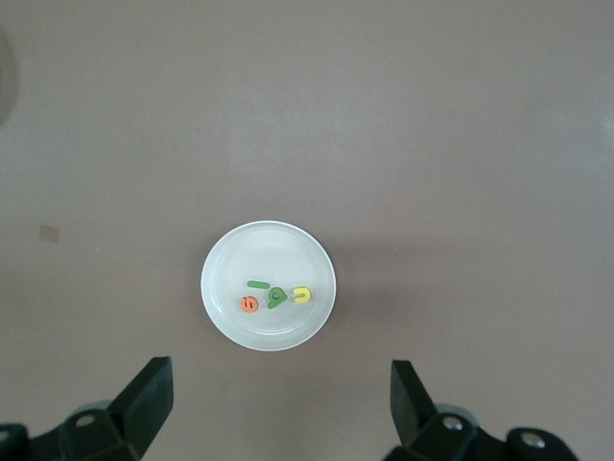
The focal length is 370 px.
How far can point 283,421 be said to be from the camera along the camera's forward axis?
23.63 inches

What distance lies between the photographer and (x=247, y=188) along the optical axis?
55.0 centimetres

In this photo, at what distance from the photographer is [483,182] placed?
544mm

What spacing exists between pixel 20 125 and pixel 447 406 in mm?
776

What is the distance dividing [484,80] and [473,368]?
435 mm

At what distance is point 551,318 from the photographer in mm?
570

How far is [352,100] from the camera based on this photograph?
1.739ft

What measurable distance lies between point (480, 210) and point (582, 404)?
1.180 ft

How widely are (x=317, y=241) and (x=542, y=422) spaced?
0.470 m

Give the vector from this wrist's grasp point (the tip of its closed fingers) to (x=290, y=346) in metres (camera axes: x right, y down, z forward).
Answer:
(-0.018, 0.111, 0.393)

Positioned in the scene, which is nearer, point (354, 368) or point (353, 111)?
point (353, 111)

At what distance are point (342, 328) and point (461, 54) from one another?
17.22 inches

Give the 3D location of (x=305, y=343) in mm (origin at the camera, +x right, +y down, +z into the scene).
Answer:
(-6, 174, 581)

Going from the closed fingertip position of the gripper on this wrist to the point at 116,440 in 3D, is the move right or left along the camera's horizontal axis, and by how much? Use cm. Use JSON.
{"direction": "left", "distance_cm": 4.2}

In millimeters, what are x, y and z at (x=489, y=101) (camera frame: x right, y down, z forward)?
(258, -187, 528)

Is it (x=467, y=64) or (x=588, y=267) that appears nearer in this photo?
(x=467, y=64)

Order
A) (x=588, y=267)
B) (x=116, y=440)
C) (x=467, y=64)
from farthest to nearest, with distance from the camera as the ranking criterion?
(x=588, y=267)
(x=467, y=64)
(x=116, y=440)

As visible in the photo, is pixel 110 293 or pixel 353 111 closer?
pixel 353 111

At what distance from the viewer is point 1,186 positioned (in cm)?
55.4

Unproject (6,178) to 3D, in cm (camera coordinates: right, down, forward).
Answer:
(-45.5, -8.1, 55.2)

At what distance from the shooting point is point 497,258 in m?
0.559

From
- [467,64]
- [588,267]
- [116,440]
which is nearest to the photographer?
[116,440]

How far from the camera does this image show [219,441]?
0.607 metres

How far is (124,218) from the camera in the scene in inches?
21.98

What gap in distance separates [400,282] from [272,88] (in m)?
0.342

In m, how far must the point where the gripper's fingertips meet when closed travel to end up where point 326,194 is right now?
0.404

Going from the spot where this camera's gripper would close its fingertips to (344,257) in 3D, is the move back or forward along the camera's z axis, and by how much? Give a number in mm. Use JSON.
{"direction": "forward", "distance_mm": 398}
